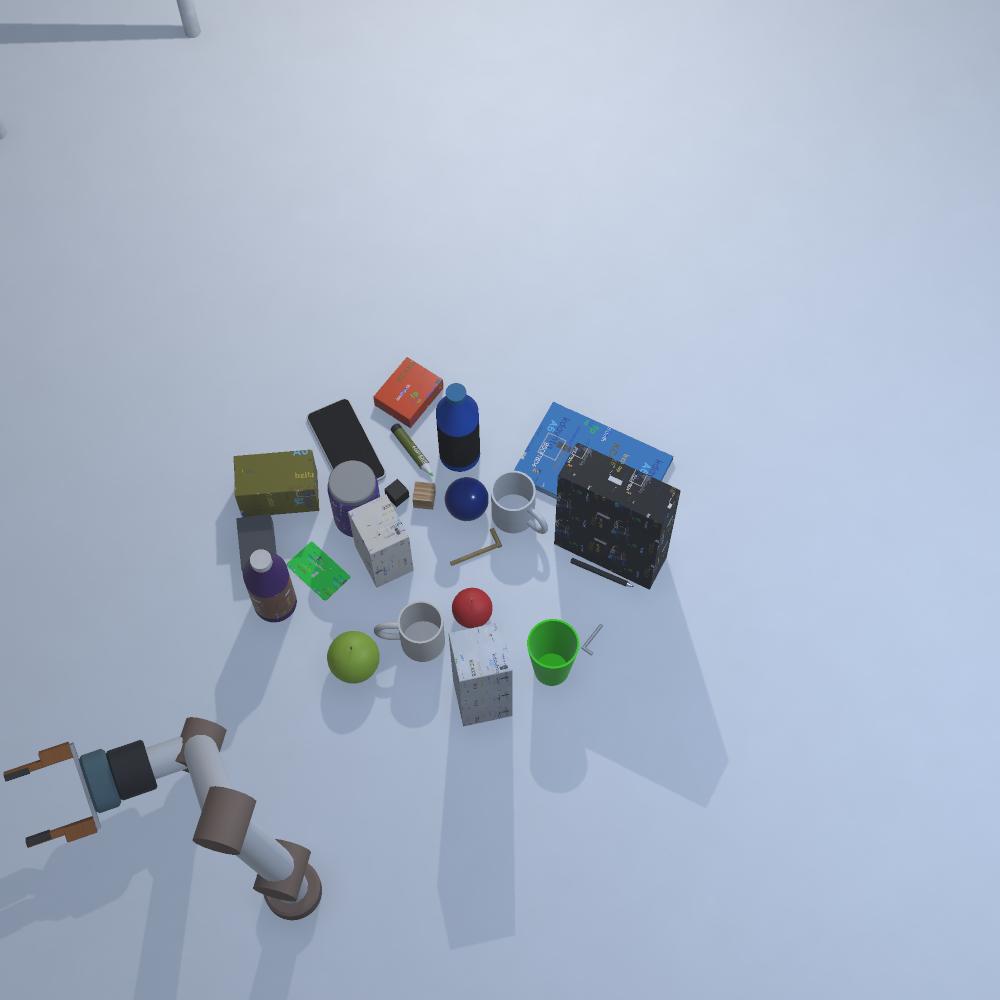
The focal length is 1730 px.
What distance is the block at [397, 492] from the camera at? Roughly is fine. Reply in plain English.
Along the camera's viewing axis, the block at [397, 492] is 9 ft out.

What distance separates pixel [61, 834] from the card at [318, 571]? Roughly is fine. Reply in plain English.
The real-world distance between pixel [61, 834] and the card at [318, 571] is approximately 2 ft.

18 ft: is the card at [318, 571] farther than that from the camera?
no

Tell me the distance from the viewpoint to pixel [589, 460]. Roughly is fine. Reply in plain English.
The picture puts pixel [589, 460] at a depth of 8 ft.

